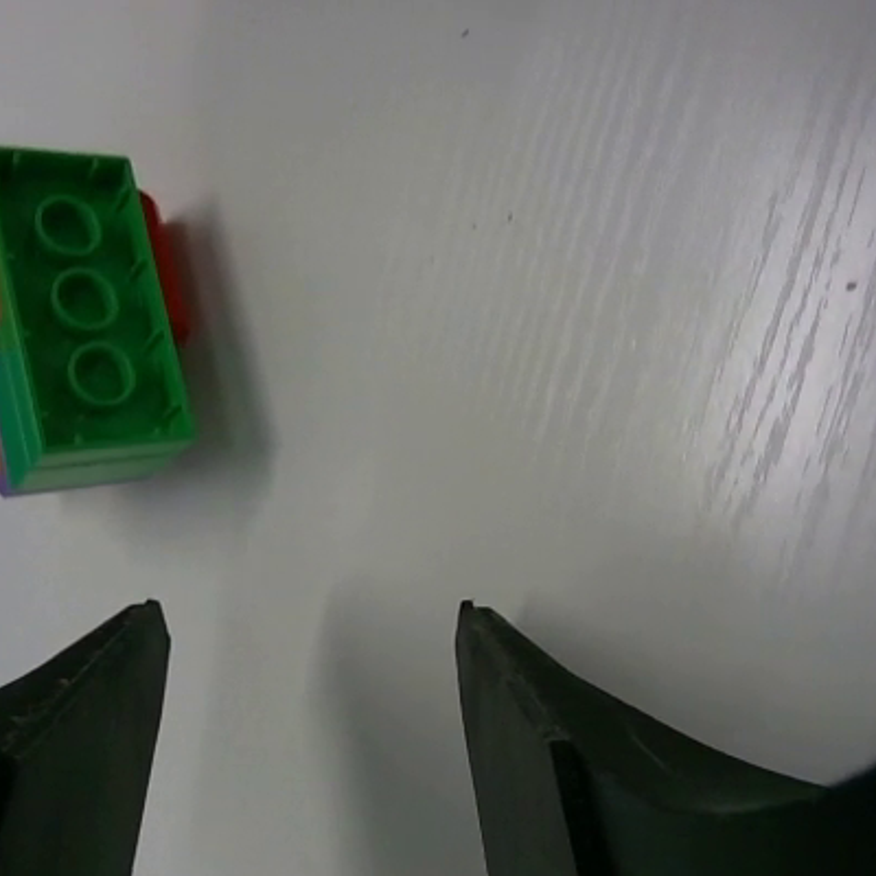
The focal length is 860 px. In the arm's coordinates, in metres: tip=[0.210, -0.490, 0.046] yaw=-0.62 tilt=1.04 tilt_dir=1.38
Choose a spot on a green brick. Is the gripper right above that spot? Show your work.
Green brick: pixel (84, 375)
Spot straight below the gripper: (402, 614)
Offset right in the picture ≈ -0.046 m
Offset up in the picture ≈ 0.047 m
Picture right, in the arm's axes = (cos(yaw), sin(yaw)) = (cos(-0.62), sin(-0.62)) = (0.814, -0.581)
Picture up, in the arm's axes = (-sin(yaw), cos(yaw)) = (0.581, 0.814)
Move = offset right · picture right + offset up · picture up = -0.046 · (0.814, -0.581) + 0.047 · (0.581, 0.814) = (-0.010, 0.065) m
Goal = tip + move = (0.210, -0.490) + (-0.010, 0.065) = (0.200, -0.425) m
Length of the move = √((-0.010)² + 0.065²) = 0.066 m
Lined up (within 0.02 m)? 0.066 ≥ 0.02, so no
